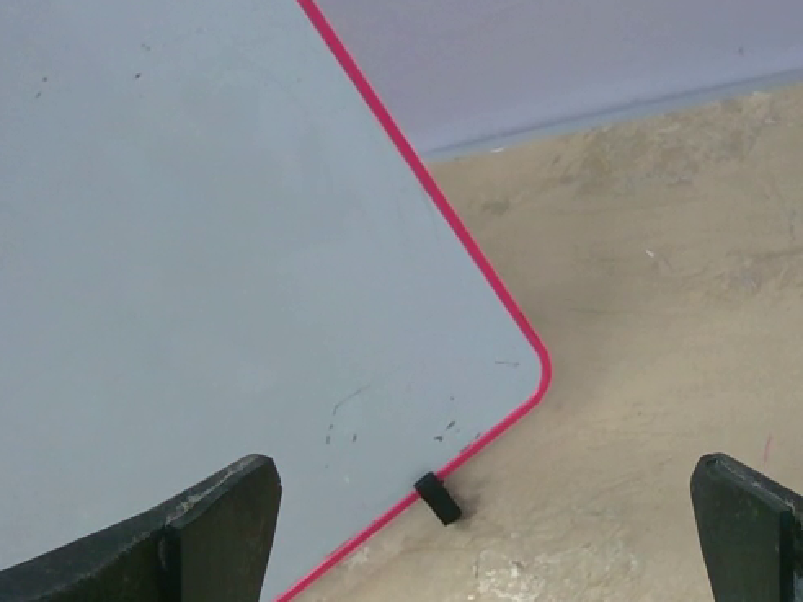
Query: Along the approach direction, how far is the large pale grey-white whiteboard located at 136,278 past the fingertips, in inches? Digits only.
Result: 6.8
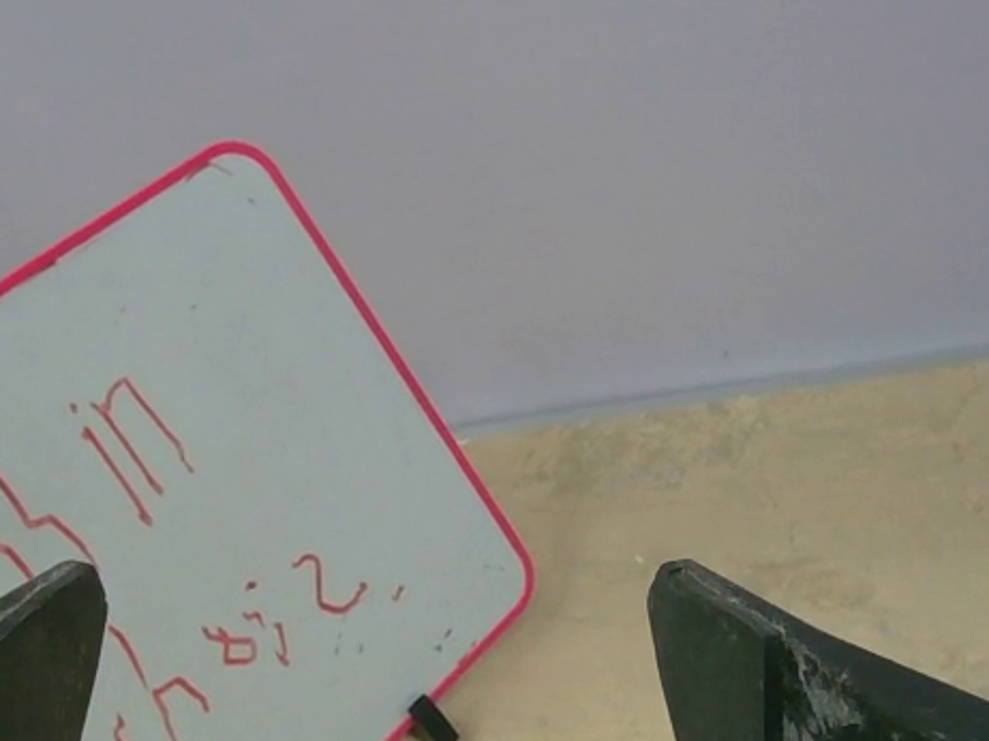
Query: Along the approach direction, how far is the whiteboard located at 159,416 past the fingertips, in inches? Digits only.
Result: 9.3
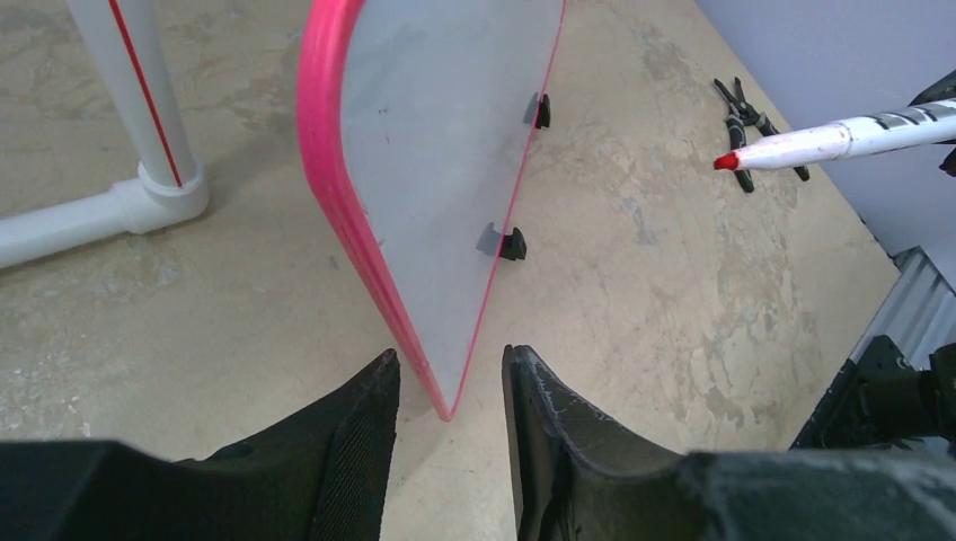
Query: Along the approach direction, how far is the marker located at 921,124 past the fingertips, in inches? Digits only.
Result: 0.9
